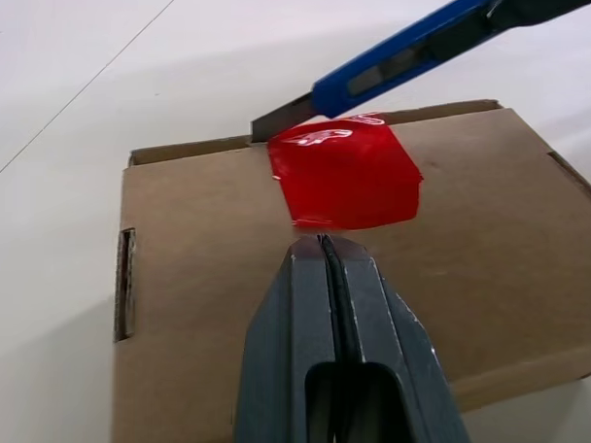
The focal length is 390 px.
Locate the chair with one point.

I don't see the chair anywhere in the frame.

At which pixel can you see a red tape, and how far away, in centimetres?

(345, 175), 12.6 cm

